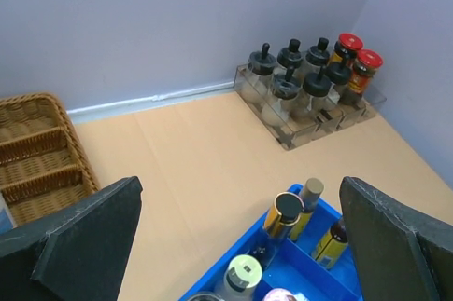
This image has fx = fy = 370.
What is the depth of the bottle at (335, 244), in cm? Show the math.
True size ≈ 3.9 cm
Edges: (323, 235), (343, 250)
Size in pixels = √((343 - 323)² + (250 - 235)²) = 25 px
Depth = focal length · true size / size in pixels = 370 · 3.9 / 25 = 57.7 cm
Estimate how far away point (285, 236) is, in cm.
52.9
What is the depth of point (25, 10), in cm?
56.5
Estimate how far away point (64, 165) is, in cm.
65.1
